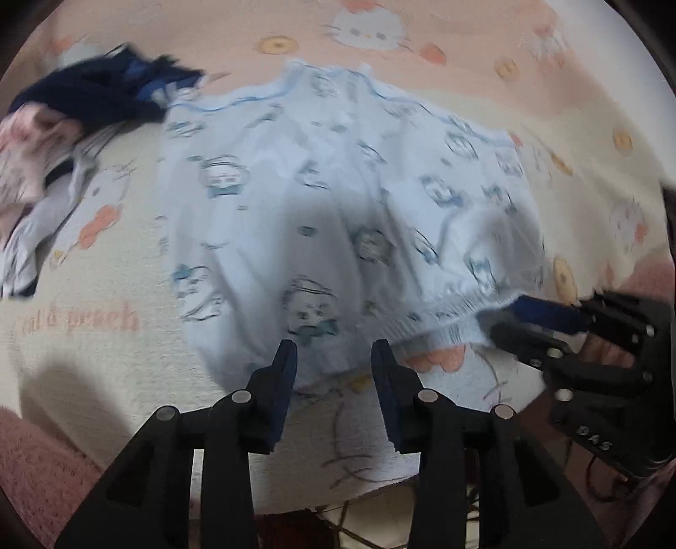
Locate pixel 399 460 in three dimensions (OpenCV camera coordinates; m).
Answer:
(0.039, 0.108, 0.124)

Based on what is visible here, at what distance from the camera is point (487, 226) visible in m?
0.201

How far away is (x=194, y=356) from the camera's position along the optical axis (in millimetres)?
130

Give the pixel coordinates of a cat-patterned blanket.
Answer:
[106, 346]

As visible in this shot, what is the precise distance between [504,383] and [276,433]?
0.167 metres

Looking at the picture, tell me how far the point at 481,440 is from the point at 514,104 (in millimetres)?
681

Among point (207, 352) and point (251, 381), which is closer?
point (251, 381)

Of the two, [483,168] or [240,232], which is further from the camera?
[483,168]

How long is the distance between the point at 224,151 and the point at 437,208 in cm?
18.6

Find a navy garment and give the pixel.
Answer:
(97, 97)

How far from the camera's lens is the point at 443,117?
272mm

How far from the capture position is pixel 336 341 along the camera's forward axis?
145mm

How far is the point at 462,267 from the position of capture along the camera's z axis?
176 millimetres

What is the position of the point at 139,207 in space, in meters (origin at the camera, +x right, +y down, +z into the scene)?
(-0.155, -0.057, 0.160)

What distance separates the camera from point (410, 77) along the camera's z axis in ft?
1.032

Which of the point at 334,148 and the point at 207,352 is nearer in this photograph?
the point at 207,352

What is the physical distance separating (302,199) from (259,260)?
57mm

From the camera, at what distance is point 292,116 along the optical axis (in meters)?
0.220

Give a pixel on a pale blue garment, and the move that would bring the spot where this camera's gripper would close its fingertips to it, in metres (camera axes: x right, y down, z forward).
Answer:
(338, 203), offset (0.004, -0.090, 0.054)

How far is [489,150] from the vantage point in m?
0.262
